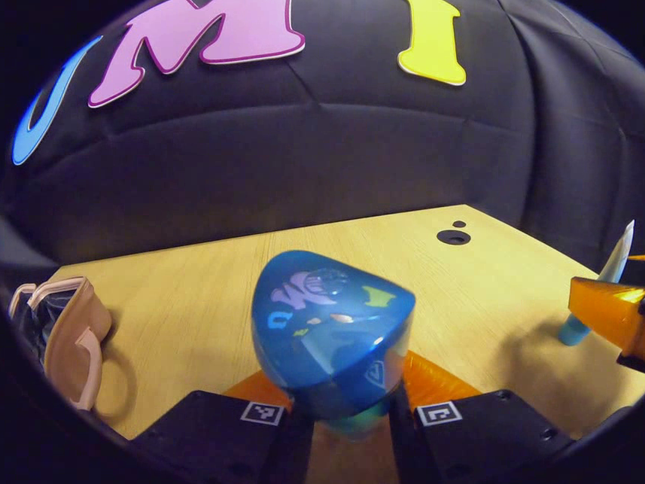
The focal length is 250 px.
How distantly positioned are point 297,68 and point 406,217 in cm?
34.1

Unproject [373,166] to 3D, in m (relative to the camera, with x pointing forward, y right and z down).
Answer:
(0.365, 0.080, -0.138)

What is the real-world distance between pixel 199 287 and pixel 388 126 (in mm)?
386

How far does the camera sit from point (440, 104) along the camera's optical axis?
1.035 ft

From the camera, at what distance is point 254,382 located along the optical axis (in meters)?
0.099

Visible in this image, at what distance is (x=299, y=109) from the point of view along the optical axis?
294mm

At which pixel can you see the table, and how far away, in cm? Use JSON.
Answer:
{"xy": [196, 301], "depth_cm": 26.6}

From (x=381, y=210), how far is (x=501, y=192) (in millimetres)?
315

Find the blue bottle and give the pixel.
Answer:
[333,331]

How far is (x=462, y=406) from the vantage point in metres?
0.060

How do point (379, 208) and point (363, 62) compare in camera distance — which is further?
point (379, 208)

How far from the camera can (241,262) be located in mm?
340

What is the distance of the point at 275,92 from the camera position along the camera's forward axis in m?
0.270

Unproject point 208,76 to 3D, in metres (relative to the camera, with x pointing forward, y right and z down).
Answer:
(0.230, -0.170, -0.256)

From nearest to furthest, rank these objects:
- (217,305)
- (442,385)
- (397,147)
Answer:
(442,385) < (217,305) < (397,147)

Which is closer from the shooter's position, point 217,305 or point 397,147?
point 217,305

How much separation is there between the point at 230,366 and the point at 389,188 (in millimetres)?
376

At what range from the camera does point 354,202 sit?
0.399 m

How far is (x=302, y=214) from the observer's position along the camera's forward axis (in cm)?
39.4
